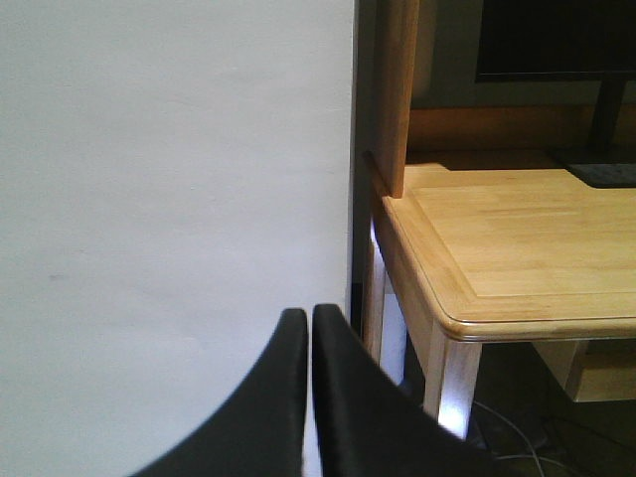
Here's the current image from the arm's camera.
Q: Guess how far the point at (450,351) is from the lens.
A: Close to 19.5 inches.
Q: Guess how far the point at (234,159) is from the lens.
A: Close to 27.7 inches.
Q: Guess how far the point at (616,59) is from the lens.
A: Close to 28.7 inches.
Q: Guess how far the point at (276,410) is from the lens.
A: Close to 2.9 inches.
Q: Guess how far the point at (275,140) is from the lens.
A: Close to 27.3 inches.
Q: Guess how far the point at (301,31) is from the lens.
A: Close to 24.9 inches.
